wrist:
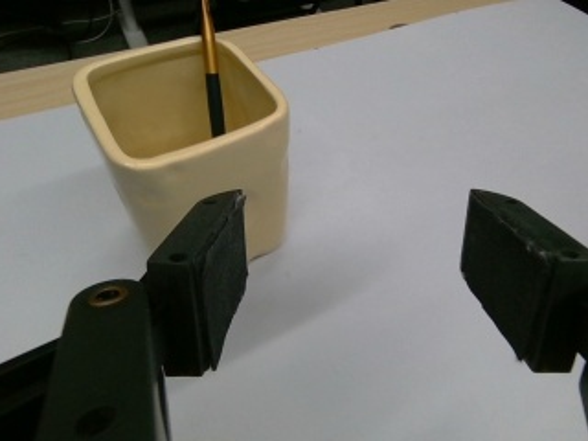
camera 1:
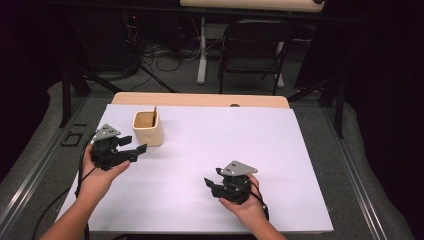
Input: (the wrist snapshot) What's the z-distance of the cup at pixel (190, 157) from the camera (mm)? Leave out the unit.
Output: 166
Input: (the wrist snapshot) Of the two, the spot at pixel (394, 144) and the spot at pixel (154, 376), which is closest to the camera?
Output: spot at pixel (154, 376)
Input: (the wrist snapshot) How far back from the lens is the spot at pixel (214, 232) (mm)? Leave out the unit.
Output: 88
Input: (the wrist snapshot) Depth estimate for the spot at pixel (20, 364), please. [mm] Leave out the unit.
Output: 69
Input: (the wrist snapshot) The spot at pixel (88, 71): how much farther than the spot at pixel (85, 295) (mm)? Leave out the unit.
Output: 123
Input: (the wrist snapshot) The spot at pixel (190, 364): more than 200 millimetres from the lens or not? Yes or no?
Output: No.
